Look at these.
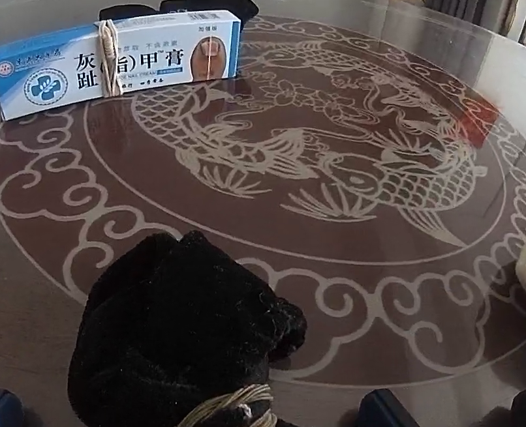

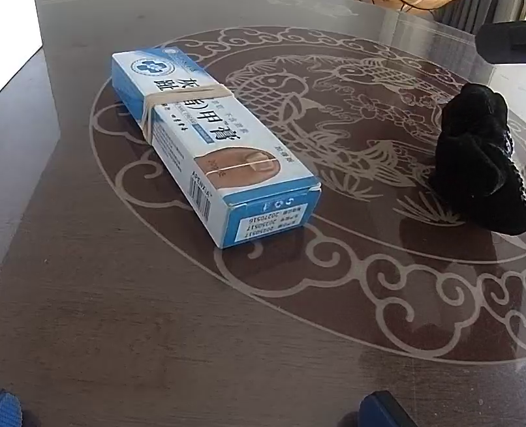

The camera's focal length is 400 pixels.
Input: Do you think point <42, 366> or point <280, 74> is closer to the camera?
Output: point <42, 366>
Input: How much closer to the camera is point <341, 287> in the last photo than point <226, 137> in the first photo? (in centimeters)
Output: 5.3 cm
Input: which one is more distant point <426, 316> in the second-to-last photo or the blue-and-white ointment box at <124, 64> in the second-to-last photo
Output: the blue-and-white ointment box at <124, 64> in the second-to-last photo
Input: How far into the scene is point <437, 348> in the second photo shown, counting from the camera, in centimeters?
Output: 14.0 cm
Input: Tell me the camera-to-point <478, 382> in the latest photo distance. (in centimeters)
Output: 13.2 cm
